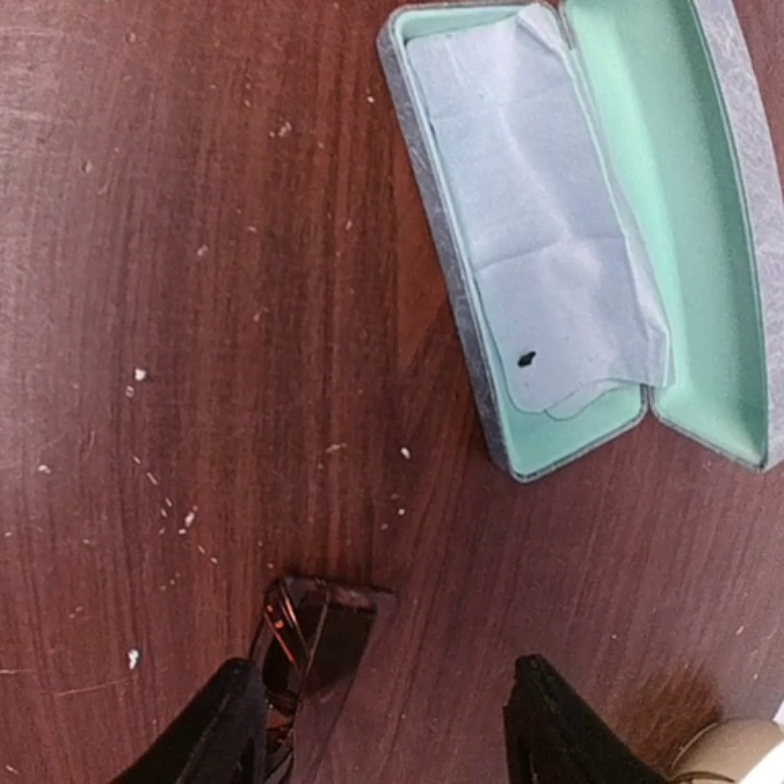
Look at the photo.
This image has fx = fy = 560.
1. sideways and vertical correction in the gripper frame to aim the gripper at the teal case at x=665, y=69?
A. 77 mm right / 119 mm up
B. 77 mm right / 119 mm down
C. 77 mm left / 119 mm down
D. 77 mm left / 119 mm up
A.
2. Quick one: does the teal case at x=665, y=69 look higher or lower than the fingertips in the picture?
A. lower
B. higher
B.
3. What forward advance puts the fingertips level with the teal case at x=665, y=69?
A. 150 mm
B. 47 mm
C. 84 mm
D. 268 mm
C.
